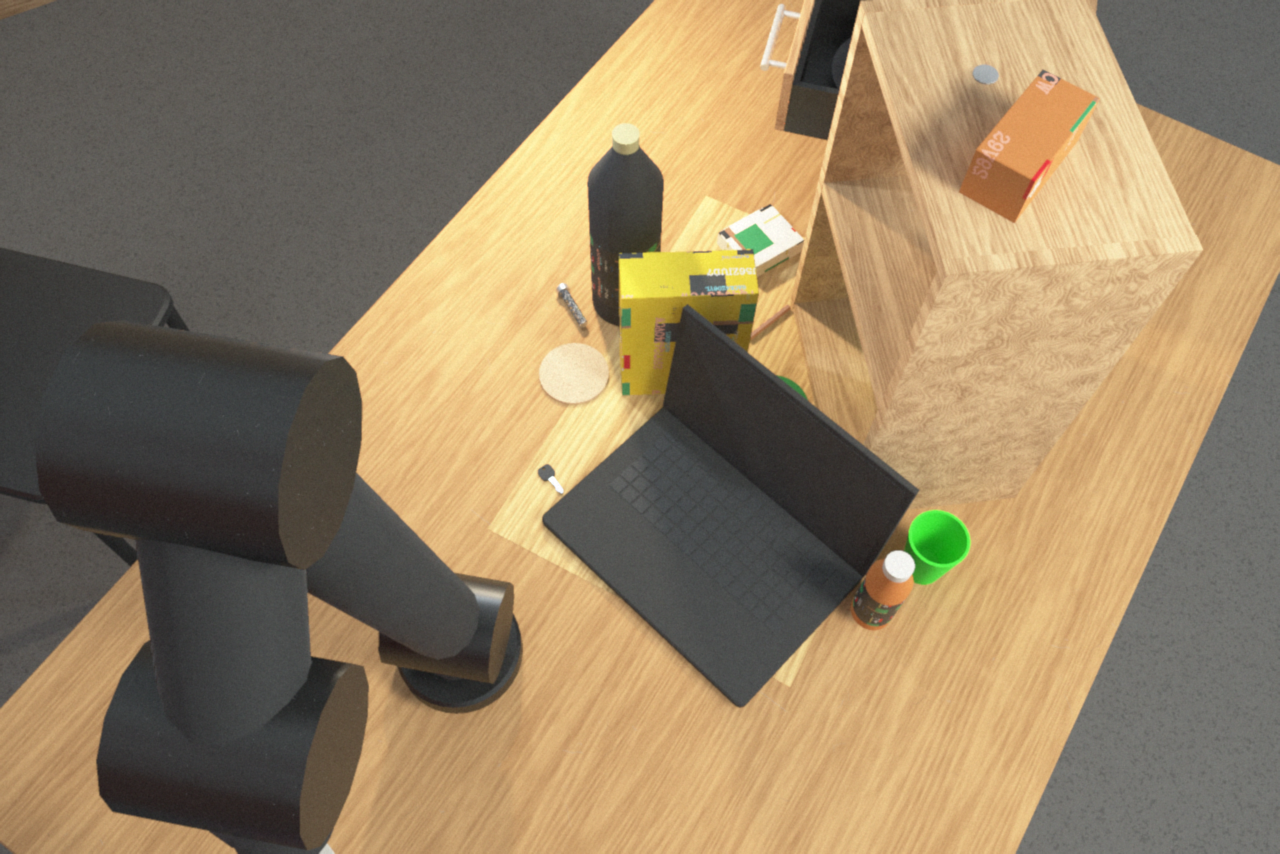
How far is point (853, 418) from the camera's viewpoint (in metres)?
1.359

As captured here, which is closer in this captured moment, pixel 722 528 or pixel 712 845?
pixel 712 845

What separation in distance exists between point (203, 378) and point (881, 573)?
31.98 inches

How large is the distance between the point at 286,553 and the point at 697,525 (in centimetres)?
82.4

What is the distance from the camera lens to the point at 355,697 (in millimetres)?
648

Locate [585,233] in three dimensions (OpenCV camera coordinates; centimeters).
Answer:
(-7.5, -26.6, 150.7)

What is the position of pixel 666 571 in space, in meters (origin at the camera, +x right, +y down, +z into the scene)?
(0.031, 0.167, 1.265)

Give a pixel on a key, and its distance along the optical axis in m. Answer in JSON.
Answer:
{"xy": [549, 476], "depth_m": 1.328}

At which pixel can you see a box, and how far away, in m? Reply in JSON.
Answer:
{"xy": [1028, 145], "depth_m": 0.876}

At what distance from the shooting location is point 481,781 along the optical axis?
3.819ft

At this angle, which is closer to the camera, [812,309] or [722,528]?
[722,528]

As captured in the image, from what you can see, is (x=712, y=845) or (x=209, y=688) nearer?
(x=209, y=688)

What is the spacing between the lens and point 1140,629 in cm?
216.9

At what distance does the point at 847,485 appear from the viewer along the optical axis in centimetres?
117.7

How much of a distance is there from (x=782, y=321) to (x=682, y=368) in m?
0.226

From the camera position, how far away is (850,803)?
1159mm

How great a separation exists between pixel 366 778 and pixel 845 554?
1.908 feet

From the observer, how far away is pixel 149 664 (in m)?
0.606

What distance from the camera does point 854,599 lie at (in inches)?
48.78
